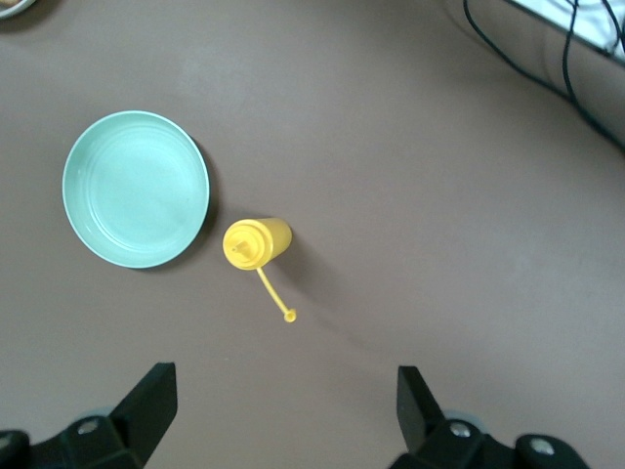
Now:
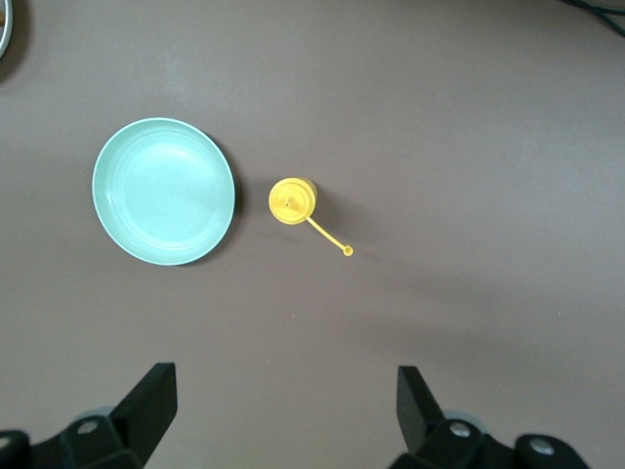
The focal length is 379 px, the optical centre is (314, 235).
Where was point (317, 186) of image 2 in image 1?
[293, 232]
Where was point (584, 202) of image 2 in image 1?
[564, 339]
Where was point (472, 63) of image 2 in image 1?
[487, 161]
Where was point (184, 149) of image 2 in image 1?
[172, 152]
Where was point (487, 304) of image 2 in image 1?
hidden
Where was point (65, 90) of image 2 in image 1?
[78, 59]
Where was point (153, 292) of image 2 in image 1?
[94, 285]
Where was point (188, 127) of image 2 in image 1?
[182, 133]
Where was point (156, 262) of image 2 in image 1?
[107, 258]
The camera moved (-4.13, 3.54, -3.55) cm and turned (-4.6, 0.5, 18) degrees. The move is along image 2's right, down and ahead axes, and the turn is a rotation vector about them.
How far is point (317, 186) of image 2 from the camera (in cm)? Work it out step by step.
Match in image 1: (293, 232)
Lens distortion: small
With the camera's turn undone = (293, 232) rotated by (4.6, -0.5, -18) degrees = (285, 209)
Disparity in x = 285 - 317 = -32 px
Pixels from centre = 285 - 314 = -29 px
Depth = (focal length * move right - pixels from centre * move ahead) / disparity = (379 * (-4.13) - (-29) * (-3.55)) / (-32) = (-1565.27 - 102.95) / (-32) = -1668.22 / (-32) = 52.1 cm
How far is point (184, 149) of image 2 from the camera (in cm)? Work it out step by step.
Match in image 1: (172, 152)
Lens distortion: small
With the camera's turn undone = (172, 152) rotated by (4.6, -0.5, -18) degrees = (142, 170)
Disparity in x = 142 - 184 = -42 px
Pixels from centre = 142 - 314 = -172 px
Depth = (focal length * move right - pixels from centre * move ahead) / disparity = (379 * (-4.13) - (-172) * (-3.55)) / (-42) = (-1565.27 - 610.6) / (-42) = -2175.87 / (-42) = 51.8 cm
